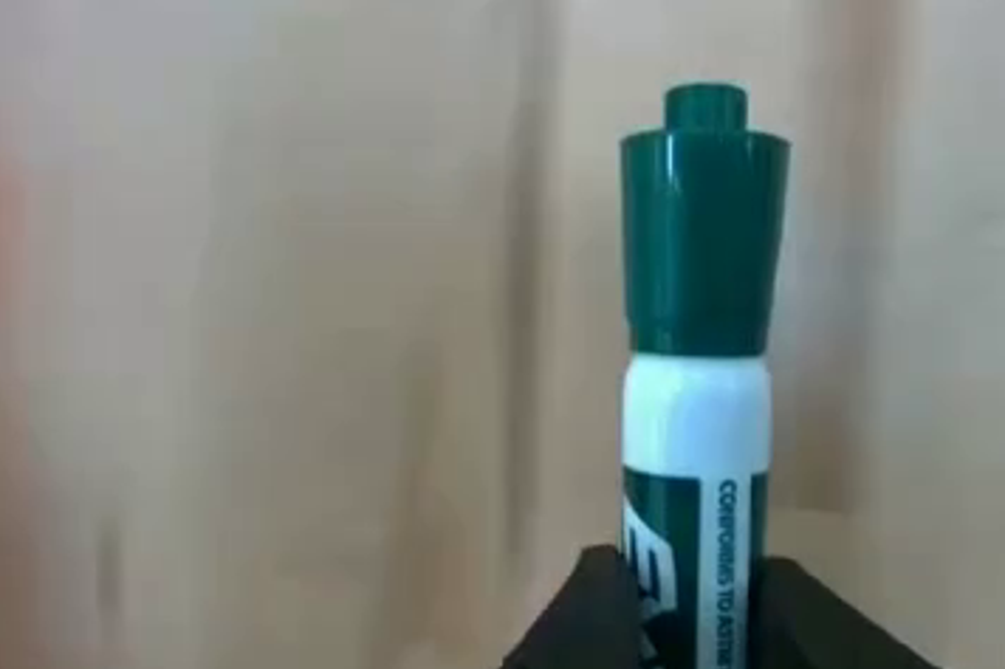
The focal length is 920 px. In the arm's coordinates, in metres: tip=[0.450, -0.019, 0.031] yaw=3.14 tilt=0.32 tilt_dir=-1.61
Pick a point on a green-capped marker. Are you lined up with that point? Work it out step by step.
Green-capped marker: pixel (695, 430)
Going straight down, the gripper lands at: (707, 597)
Offset right in the image ≈ -0.003 m
Offset up in the image ≈ 0.020 m
Image right, in the arm's axes = (cos(yaw), sin(yaw)) = (cos(3.14), sin(3.14)) = (-1.000, 0.002)
Image up, in the arm's axes = (-sin(yaw), cos(yaw)) = (-0.002, -1.000)
Move = offset right · image right + offset up · image up = -0.003 · (-1.000, 0.002) + 0.020 · (-0.002, -1.000) = (0.003, -0.020) m
Target = tip + move = (0.450, -0.019) + (0.003, -0.020) = (0.453, -0.039) m
Length of the move = √(0.003² + (-0.020)²) = 0.02022 m
Lined up (within 0.02 m)? 0.02022 ≥ 0.02, so no
